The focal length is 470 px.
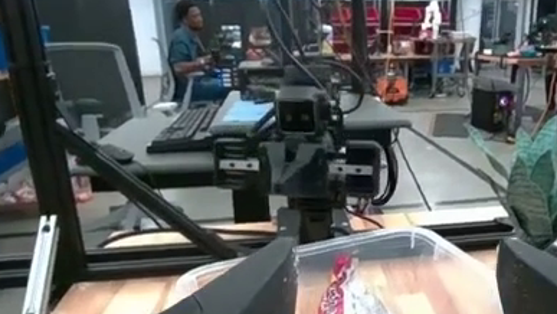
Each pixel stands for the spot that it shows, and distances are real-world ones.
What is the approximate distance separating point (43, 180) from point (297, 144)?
397 millimetres

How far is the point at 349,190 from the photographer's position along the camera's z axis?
54.3 cm

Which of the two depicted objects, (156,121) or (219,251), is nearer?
(219,251)

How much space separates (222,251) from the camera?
0.738m

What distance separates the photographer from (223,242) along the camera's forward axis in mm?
748

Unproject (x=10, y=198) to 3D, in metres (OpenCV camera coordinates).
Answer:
(-1.866, 0.299, 3.626)

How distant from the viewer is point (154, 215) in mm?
751

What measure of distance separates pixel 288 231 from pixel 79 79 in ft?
8.246

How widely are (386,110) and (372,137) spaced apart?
183mm

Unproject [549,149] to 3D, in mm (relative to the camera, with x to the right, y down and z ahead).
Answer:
(323, -11, 514)

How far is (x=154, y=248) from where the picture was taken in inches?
30.98

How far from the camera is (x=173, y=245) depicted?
2.593 ft

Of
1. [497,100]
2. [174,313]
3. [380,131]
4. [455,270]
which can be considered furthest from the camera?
[497,100]

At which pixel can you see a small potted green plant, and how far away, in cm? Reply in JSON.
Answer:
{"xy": [550, 185], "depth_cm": 51.2}

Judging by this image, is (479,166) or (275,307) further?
(479,166)

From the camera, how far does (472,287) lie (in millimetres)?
404

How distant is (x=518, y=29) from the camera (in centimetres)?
546.9

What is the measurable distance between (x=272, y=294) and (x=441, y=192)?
3.426m
